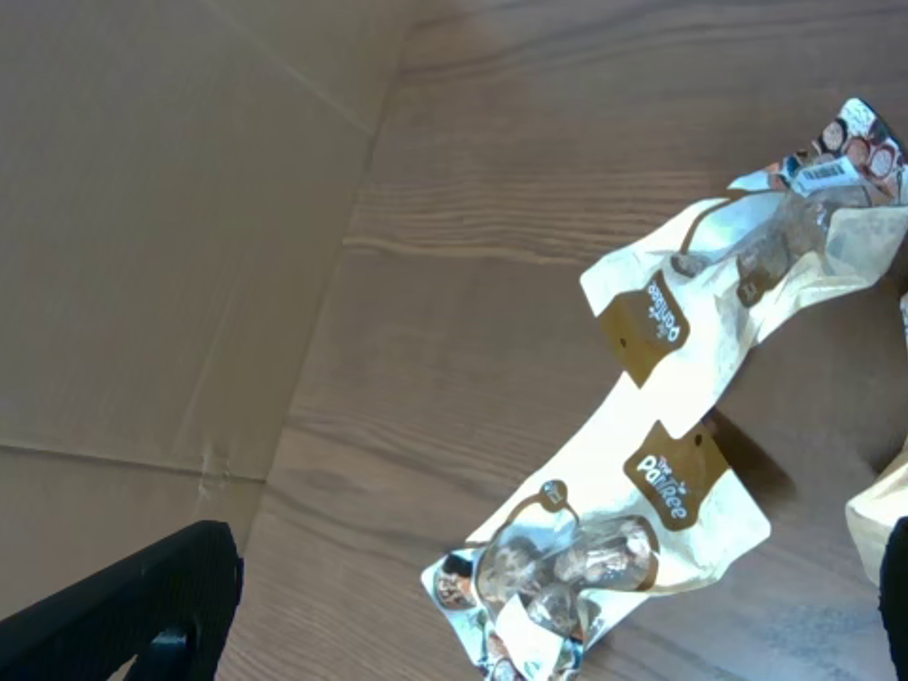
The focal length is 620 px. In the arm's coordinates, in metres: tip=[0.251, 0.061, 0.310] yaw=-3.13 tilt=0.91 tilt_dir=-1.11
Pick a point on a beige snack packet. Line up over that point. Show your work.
Beige snack packet: pixel (785, 244)
Going straight down, the gripper lands at: (790, 557)
Error right in the picture ≈ 0.023 m
Error up in the picture ≈ 0.187 m
Picture right, in the arm's axes = (cos(yaw), sin(yaw)) = (cos(-3.13), sin(-3.13)) = (-1.000, -0.012)
Picture up, in the arm's axes = (-sin(yaw), cos(yaw)) = (0.012, -1.000)
Move = error right × picture right + error up × picture up = 0.023 × (-1.000, -0.012) + 0.187 × (0.012, -1.000) = (-0.021, -0.187) m
Goal = tip + move = (0.251, 0.061) + (-0.021, -0.187) = (0.230, -0.126) m
Distance to move = √((-0.021)² + (-0.187)²) = 0.188 m
Already lined up (within 0.02 m)? 0.188 ≥ 0.02, so no
